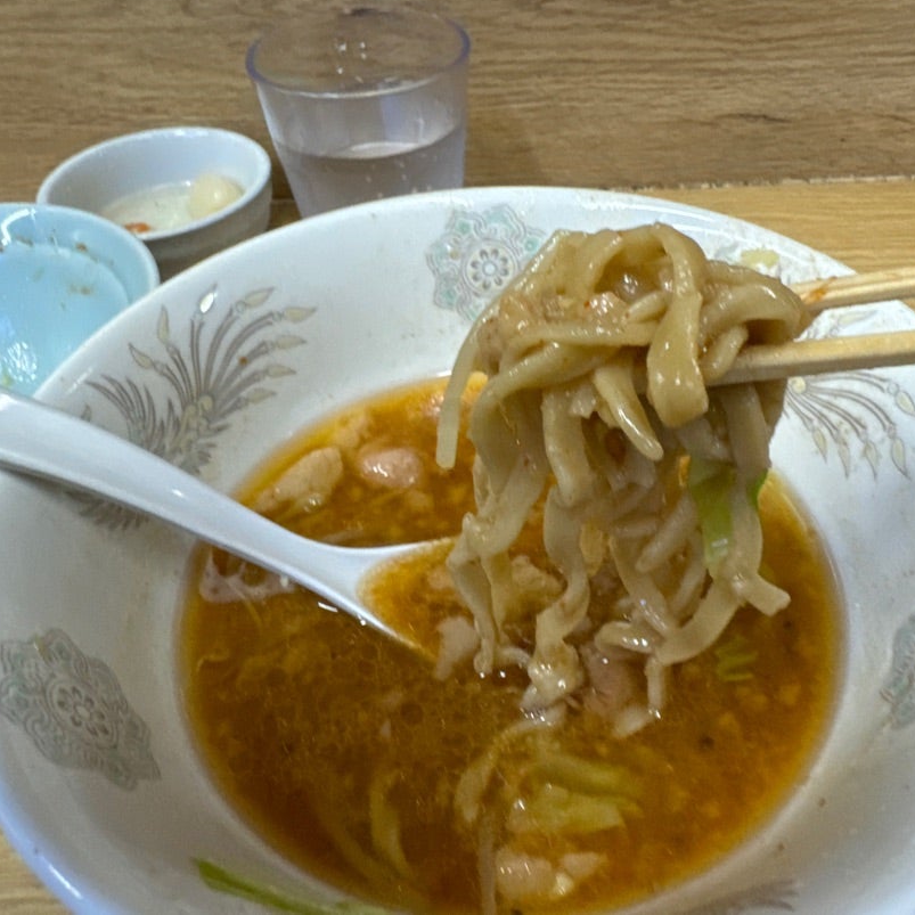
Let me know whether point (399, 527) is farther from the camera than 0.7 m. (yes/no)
No
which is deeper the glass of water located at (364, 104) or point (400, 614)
The glass of water located at (364, 104)
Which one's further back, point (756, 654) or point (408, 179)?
Point (408, 179)
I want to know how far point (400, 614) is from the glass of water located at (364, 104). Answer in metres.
Approx. 0.182 m
